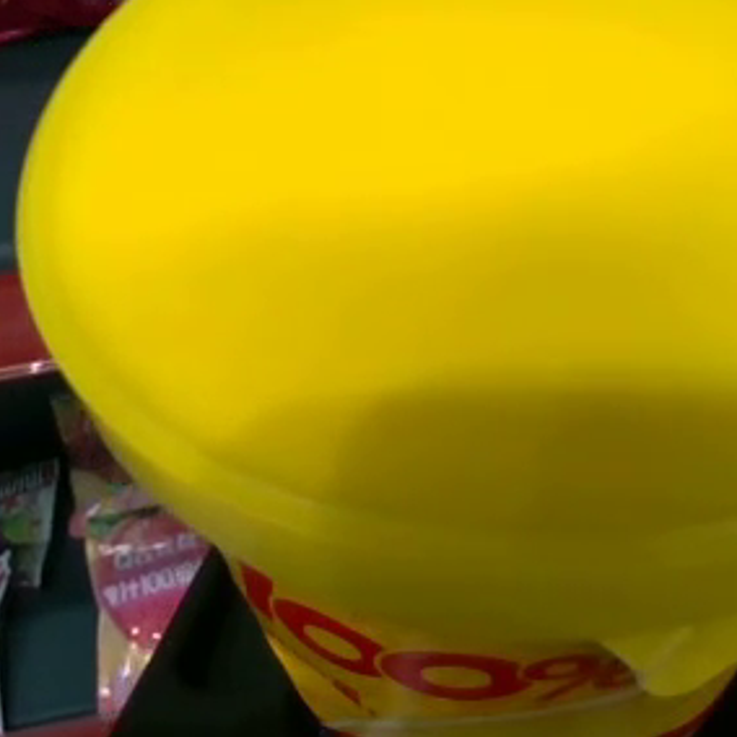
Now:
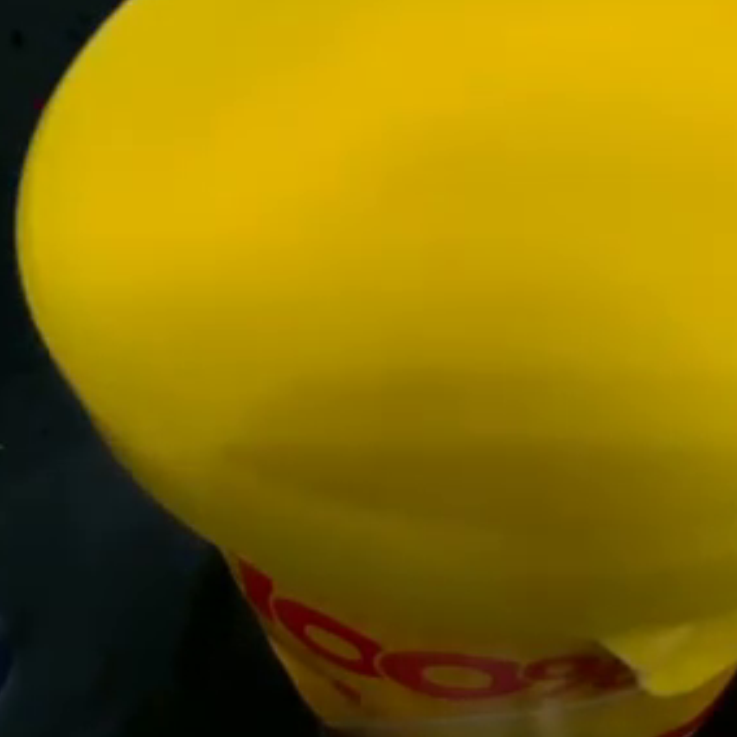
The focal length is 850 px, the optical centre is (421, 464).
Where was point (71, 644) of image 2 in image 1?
out of view
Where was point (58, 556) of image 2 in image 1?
out of view
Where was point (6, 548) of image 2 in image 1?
out of view
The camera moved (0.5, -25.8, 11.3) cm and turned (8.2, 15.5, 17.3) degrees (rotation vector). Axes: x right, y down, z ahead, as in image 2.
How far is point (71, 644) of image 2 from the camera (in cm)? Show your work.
Match in image 1: out of view, so can't triangulate
Depth ≈ 34.7 cm
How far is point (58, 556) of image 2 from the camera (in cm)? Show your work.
Match in image 1: out of view, so can't triangulate
Depth ≈ 38.4 cm
